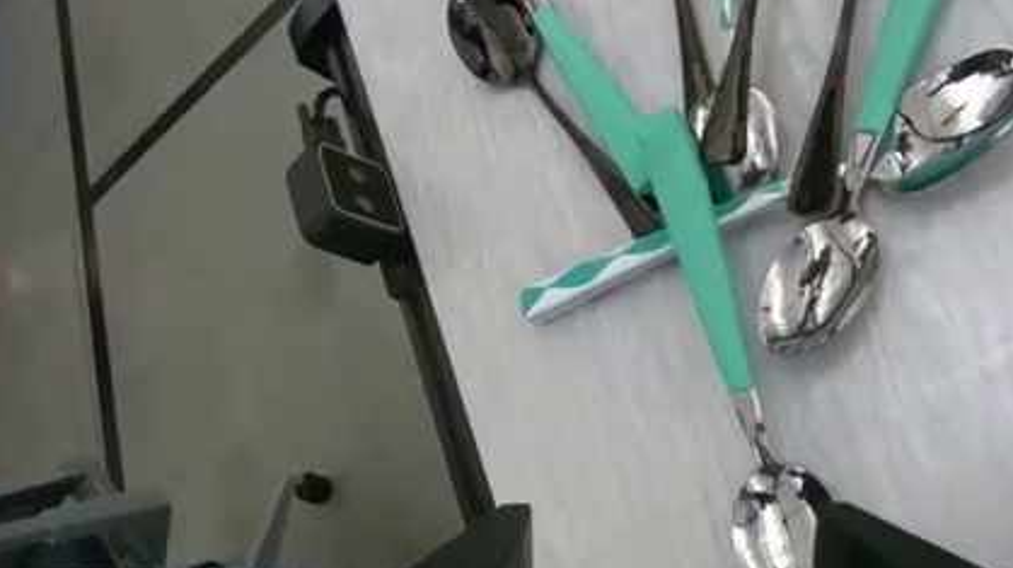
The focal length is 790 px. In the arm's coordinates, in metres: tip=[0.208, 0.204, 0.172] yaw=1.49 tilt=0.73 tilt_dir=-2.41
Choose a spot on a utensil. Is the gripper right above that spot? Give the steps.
Utensil: at (491, 32)
Where the gripper would land: (920, 510)
Offset right in the image ≈ -0.174 m
Offset up in the image ≈ 0.217 m
Image right, in the arm's axes = (cos(yaw), sin(yaw)) = (cos(1.49), sin(1.49)) = (0.081, 0.997)
Image up, in the arm's axes = (-sin(yaw), cos(yaw)) = (-0.997, 0.081)
Move = offset right · image right + offset up · image up = -0.174 · (0.081, 0.997) + 0.217 · (-0.997, 0.081) = (-0.230, -0.156) m
New position = tip + move = (0.208, 0.204) + (-0.230, -0.156) = (-0.022, 0.048) m
Length of the move = √((-0.230)² + (-0.156)²) = 0.278 m
Lined up (within 0.02 m)? 0.278 ≥ 0.02, so no
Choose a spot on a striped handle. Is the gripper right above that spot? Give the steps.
Striped handle: at (605, 271)
Where the gripper would land: (920, 510)
Offset right in the image ≈ -0.113 m
Offset up in the image ≈ 0.094 m
Image right, in the arm's axes = (cos(yaw), sin(yaw)) = (cos(1.49), sin(1.49)) = (0.081, 0.997)
Image up, in the arm's axes = (-sin(yaw), cos(yaw)) = (-0.997, 0.081)
Move = offset right · image right + offset up · image up = -0.113 · (0.081, 0.997) + 0.094 · (-0.997, 0.081) = (-0.103, -0.105) m
New position = tip + move = (0.208, 0.204) + (-0.103, -0.105) = (0.105, 0.099) m
Length of the move = √((-0.103)² + (-0.105)²) = 0.147 m
Lined up (within 0.02 m)? 0.147 ≥ 0.02, so no
